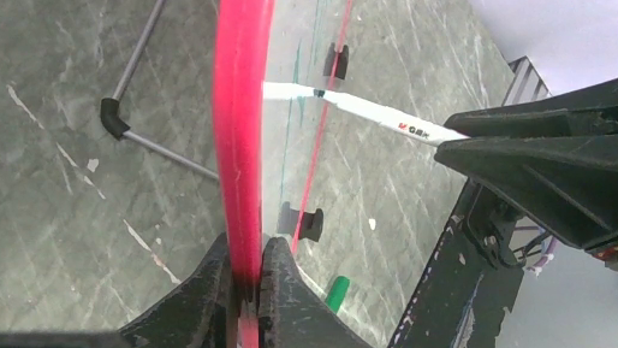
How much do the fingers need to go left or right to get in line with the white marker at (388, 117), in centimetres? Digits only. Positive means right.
5.8
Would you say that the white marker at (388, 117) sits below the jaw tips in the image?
no
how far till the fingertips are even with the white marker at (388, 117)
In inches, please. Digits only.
3.8
